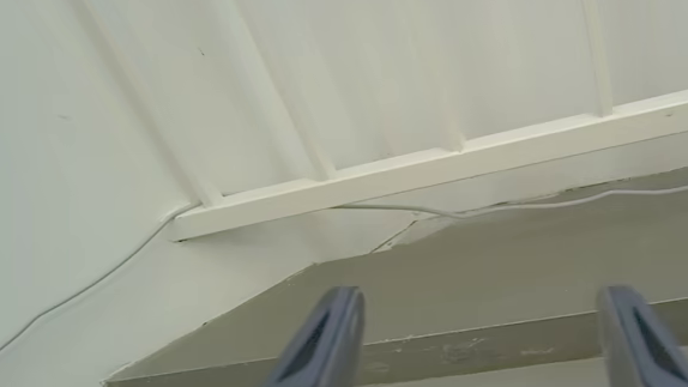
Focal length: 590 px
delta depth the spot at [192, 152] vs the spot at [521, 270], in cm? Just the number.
12.8
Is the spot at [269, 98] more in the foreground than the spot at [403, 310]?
No
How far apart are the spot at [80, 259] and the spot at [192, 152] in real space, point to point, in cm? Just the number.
21.4
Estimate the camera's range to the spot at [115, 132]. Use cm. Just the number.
87.9
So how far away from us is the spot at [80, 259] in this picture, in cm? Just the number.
89.1
